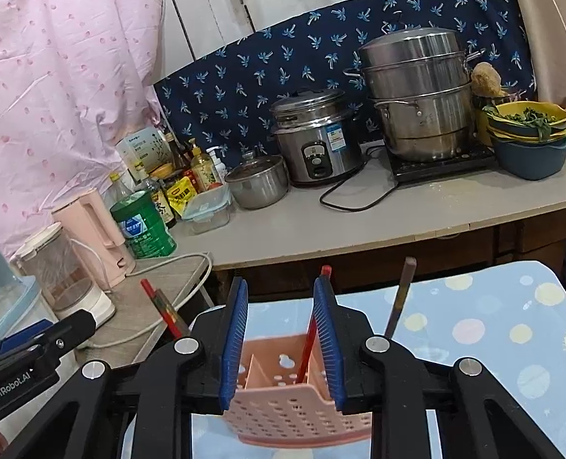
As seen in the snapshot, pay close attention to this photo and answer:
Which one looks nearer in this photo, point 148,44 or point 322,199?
point 322,199

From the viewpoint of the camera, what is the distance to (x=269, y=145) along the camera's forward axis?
3.901 ft

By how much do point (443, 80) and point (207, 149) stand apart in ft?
3.11

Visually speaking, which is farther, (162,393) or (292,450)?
(292,450)

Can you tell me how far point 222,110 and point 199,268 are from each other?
731 millimetres

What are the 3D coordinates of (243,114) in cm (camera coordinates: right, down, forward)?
(-15.1, -43.9, 112.9)

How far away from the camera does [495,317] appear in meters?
0.36

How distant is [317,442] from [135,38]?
1.31 meters

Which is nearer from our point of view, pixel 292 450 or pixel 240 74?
pixel 292 450

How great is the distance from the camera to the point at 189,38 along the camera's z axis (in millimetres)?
1076

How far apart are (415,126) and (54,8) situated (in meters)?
1.20

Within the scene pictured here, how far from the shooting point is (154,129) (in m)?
1.16

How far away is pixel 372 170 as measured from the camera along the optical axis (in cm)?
89.4

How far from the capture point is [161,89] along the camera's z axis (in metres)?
1.12

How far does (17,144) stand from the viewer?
0.56m

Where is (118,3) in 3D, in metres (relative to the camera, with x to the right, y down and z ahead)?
(-0.624, -0.842, 0.811)

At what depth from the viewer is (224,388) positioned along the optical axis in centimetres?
7.0
